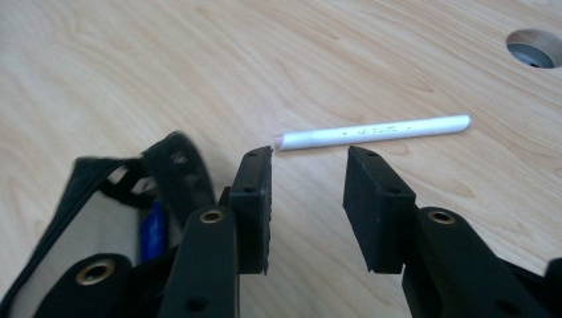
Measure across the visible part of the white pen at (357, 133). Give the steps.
Actual size ≈ 14.4 cm
Edge pixels: (274, 142), (469, 122)
Apparent size = √((469 − 274)² + (142 − 122)²) = 196 px
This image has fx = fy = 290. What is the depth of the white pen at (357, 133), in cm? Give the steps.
Distance = focal length × actual size ÷ apparent size = 290 × 14.4 ÷ 196 = 21.3 cm
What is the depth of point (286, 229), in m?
0.192
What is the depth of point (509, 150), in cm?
21.0
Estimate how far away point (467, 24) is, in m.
0.274
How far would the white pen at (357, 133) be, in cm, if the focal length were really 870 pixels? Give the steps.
Distance = focal length × actual size ÷ apparent size = 870 × 14.4 ÷ 196 = 63.9 cm
